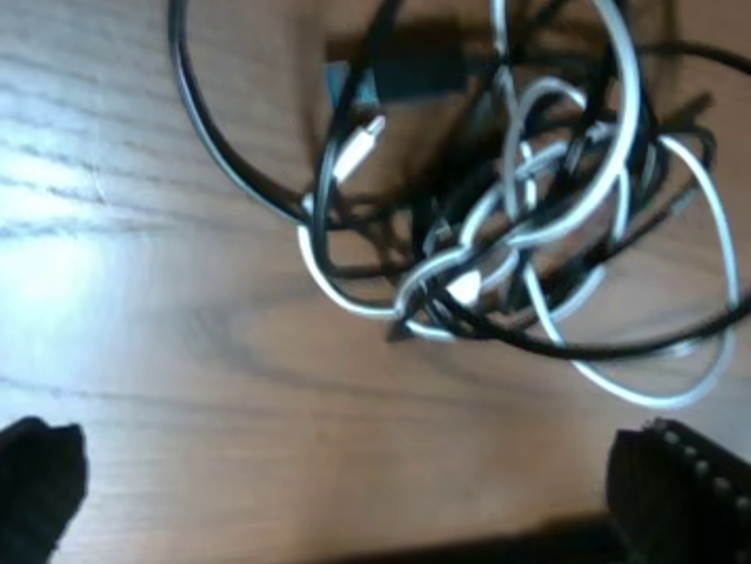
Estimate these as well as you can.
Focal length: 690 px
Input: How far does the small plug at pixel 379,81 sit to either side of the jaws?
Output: right 0.8 cm
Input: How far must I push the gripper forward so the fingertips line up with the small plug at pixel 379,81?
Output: 12.2 cm
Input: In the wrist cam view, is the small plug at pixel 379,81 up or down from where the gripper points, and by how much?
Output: up 2.1 cm
